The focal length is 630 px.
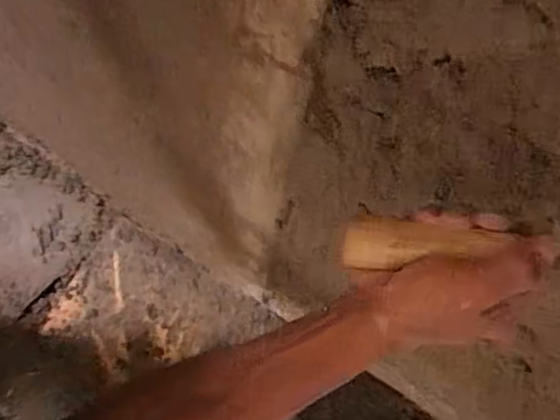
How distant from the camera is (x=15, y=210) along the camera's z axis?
1326 millimetres

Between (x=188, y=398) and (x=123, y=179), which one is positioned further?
(x=123, y=179)

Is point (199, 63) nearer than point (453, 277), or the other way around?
point (453, 277)

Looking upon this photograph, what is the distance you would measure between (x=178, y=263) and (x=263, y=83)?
0.787 metres

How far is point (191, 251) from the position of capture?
1302 mm

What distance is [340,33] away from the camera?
17.75 inches

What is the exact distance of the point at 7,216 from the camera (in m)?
1.323

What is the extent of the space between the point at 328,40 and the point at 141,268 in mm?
934

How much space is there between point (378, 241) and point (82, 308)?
3.342 feet

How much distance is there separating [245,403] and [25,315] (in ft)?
3.336

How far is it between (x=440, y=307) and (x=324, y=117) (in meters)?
0.244

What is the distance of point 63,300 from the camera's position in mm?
1286

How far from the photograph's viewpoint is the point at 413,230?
39.5cm

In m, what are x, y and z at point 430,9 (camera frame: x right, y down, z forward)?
(0.092, -0.123, 0.383)

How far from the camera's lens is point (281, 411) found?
39.7 cm

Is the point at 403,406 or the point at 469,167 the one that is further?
the point at 403,406

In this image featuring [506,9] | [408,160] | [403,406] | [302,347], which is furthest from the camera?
[403,406]

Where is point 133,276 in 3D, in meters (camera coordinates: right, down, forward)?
(-0.306, 0.139, 1.303)

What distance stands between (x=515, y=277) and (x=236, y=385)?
0.593 feet

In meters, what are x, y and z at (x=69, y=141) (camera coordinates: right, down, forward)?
(-0.463, -0.151, 1.352)

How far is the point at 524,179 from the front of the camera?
1.535ft

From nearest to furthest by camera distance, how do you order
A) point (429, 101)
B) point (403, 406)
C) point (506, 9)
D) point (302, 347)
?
point (506, 9) → point (302, 347) → point (429, 101) → point (403, 406)

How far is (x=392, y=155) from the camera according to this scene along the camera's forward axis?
1.796 feet
